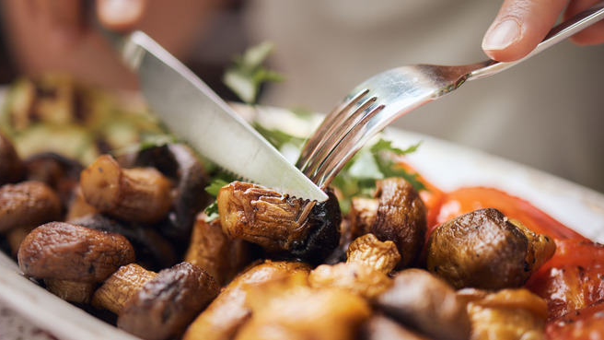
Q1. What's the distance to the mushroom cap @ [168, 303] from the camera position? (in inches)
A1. 6.5 inches

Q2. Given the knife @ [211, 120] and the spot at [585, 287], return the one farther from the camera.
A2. the knife @ [211, 120]

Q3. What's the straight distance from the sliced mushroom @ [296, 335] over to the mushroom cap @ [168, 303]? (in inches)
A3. 1.7 inches

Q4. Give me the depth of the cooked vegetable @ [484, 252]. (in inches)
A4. 6.8 inches

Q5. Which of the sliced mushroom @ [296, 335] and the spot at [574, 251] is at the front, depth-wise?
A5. the sliced mushroom @ [296, 335]

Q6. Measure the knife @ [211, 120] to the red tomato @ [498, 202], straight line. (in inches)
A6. 4.8 inches

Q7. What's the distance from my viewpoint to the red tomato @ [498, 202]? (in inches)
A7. 9.9 inches

